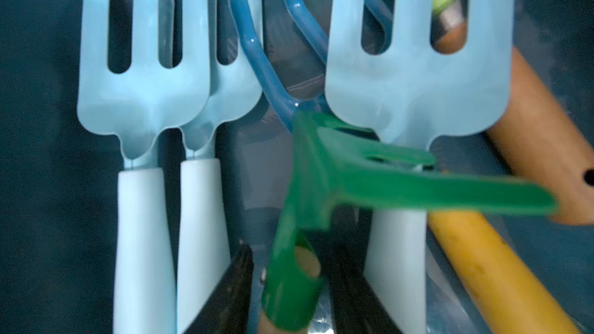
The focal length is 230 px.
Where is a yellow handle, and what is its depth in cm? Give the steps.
Position in the image: (493, 271)
Opposite edges: (474, 303), (523, 263)
Size in pixels = sqrt((523 - 474)**2 + (303 - 263)**2) = 63 px
Physical size ~ 2.1 cm
Distance from the camera = focal length * physical size / size in pixels = 230 * 2.1 / 63 = 7.7 cm
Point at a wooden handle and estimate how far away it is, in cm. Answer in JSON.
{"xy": [544, 156], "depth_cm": 8.3}
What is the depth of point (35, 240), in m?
0.089
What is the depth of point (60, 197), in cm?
9.9
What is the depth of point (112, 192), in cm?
11.5
